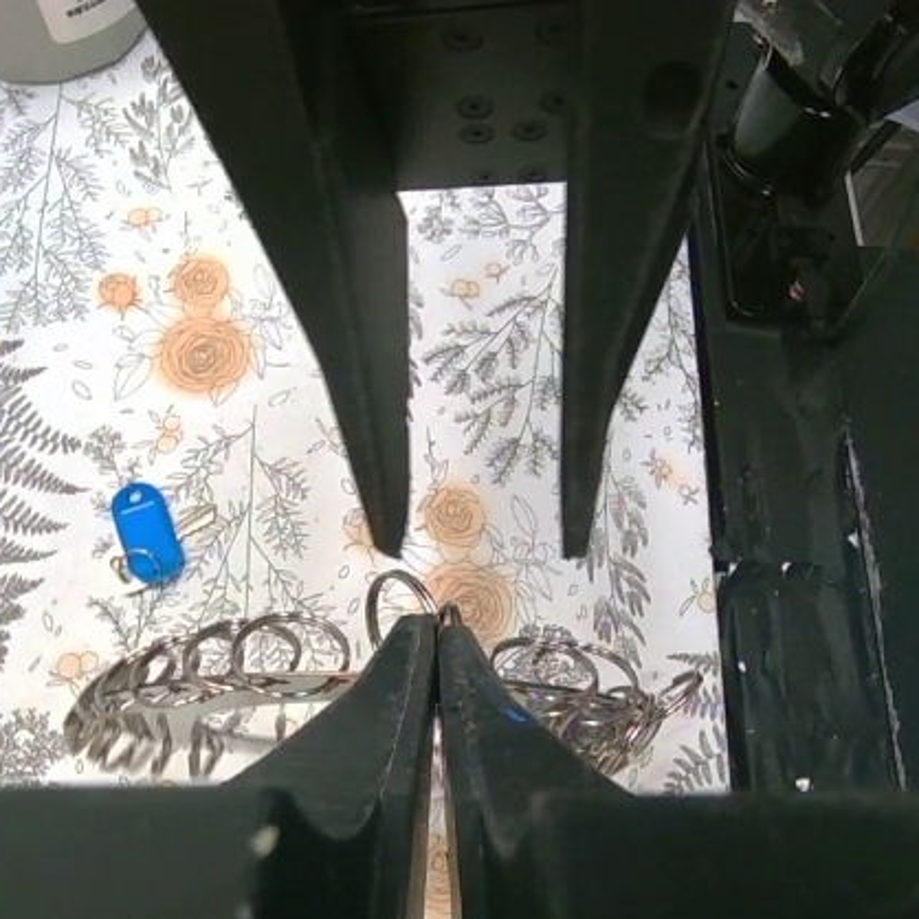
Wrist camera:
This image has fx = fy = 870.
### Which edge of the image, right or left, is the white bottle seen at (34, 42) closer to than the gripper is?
left

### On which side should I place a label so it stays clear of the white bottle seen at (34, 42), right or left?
right

